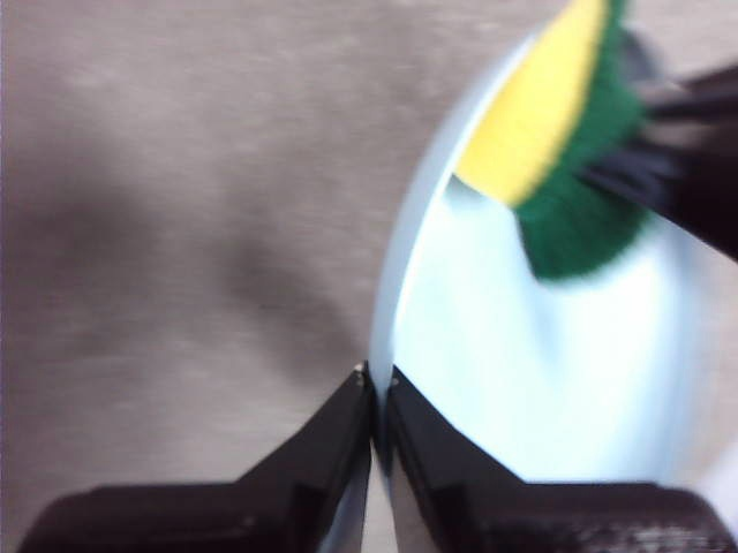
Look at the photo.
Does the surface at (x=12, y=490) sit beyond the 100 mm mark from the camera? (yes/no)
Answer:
yes
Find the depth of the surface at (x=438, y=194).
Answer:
129 mm
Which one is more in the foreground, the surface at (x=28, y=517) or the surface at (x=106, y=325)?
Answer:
the surface at (x=28, y=517)
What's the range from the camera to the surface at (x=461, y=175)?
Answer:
149 mm
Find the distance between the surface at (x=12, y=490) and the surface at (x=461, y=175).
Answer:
246 mm
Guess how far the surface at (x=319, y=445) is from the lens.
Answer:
90 mm
